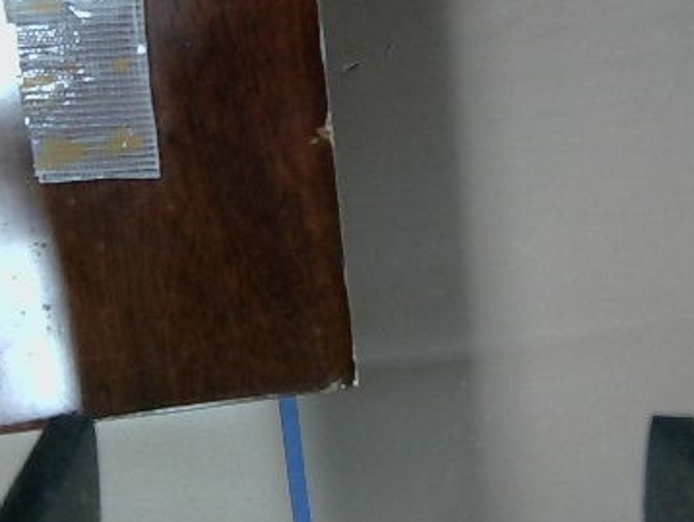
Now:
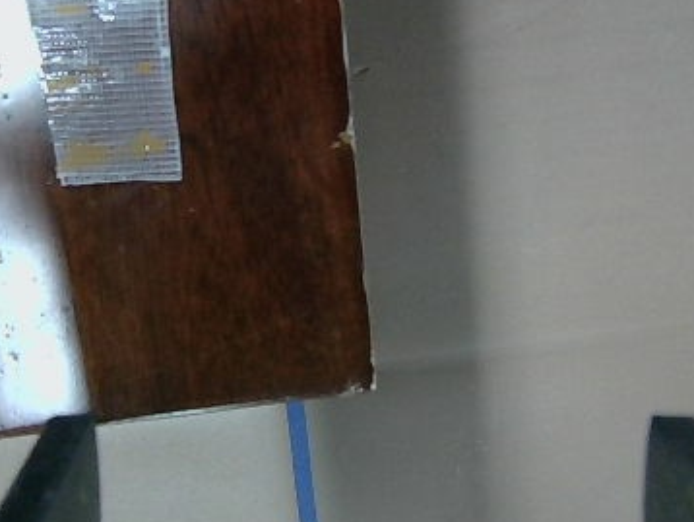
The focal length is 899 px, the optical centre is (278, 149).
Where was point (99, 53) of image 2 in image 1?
[76, 50]
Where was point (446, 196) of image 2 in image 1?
[437, 193]
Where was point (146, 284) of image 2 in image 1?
[126, 281]
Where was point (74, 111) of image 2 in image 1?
[51, 108]
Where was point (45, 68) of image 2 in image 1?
[22, 66]
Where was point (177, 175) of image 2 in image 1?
[155, 172]
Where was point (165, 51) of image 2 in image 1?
[142, 47]
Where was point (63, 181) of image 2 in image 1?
[40, 179]
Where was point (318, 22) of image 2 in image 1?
[295, 17]
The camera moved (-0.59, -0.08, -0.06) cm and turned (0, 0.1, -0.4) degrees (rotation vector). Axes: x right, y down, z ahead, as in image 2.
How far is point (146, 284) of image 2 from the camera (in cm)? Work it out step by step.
Same point in image 1: (126, 281)
Lens distortion: small
Without the rotation = (126, 281) rotated by (0, -0.1, 0.4) degrees = (123, 280)
Shift in x = 123 - 146 = -23 px
Pixels from centre = 123 - 278 = -155 px
Depth = (focal length · move right - pixels from centre · move ahead) / shift = (899 · (-0.59) - (-155) · (-0.06)) / (-23) = (-530.41 - 9.3) / (-23) = -539.71 / (-23) = 23.5 cm
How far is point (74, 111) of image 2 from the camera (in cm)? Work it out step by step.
Same point in image 1: (51, 108)
Lens distortion: small
Without the rotation = (51, 108) rotated by (0, -0.1, 0.4) degrees = (50, 106)
Shift in x = 50 - 74 = -24 px
Pixels from centre = 50 - 278 = -228 px
Depth = (focal length · move right - pixels from centre · move ahead) / shift = (899 · (-0.59) - (-228) · (-0.06)) / (-24) = (-530.41 - 13.68) / (-24) = -544.09 / (-24) = 22.7 cm
